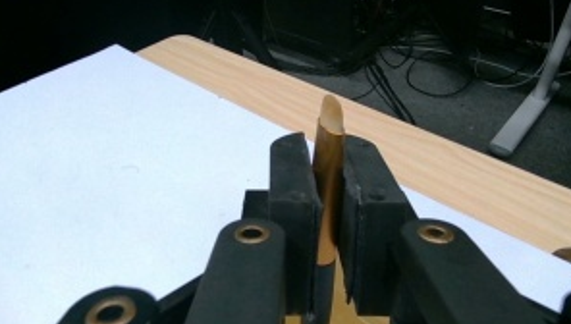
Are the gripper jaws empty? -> No, they're holding something.
Report the depth value at the spot at (328, 164). [cm] No need to be exact. Just the number. -> 9
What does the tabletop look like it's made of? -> It looks like light wood or a wood-effect laminate.
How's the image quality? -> Low-res and a bit soft, dark background
camera to point (54, 211) longer than camera to point (535, 153)? -> No.
